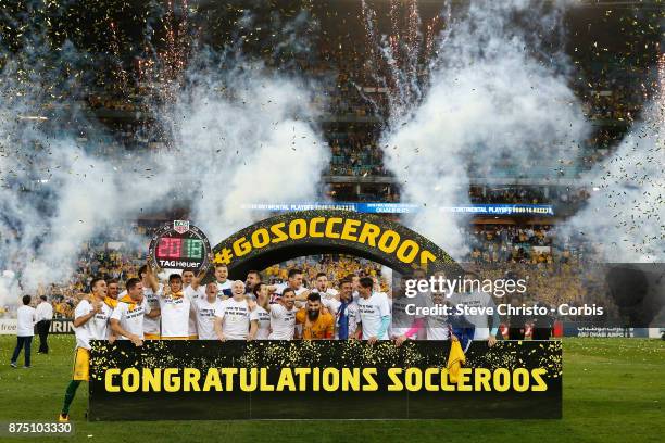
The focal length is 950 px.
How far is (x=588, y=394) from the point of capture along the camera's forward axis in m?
15.3

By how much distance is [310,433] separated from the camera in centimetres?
1080

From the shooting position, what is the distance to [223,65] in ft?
160

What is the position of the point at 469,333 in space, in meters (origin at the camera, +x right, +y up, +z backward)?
(1.71, -1.40, -11.89)

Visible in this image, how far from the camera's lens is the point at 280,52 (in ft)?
165

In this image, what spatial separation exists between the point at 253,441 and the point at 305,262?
102 feet

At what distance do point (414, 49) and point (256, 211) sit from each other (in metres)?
12.8

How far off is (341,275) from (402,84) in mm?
15658

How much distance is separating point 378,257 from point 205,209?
1231 inches

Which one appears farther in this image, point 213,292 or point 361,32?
point 361,32

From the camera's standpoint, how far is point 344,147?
48.5 metres

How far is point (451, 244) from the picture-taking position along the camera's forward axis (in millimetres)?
46312

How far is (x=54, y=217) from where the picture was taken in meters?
43.1

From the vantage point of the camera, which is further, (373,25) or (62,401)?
(373,25)

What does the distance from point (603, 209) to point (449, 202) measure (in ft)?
24.4

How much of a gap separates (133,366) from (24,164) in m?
34.6

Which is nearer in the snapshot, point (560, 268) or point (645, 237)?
point (560, 268)

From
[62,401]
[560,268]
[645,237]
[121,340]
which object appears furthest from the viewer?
[645,237]

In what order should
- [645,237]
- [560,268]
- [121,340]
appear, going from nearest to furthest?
[121,340] < [560,268] < [645,237]

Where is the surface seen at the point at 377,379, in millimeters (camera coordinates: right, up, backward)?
(555, -1946, -11734)

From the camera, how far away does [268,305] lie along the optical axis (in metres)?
12.7

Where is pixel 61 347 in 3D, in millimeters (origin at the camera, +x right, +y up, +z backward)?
(-7484, -3495, -26312)

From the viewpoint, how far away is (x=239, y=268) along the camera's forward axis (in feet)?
49.9
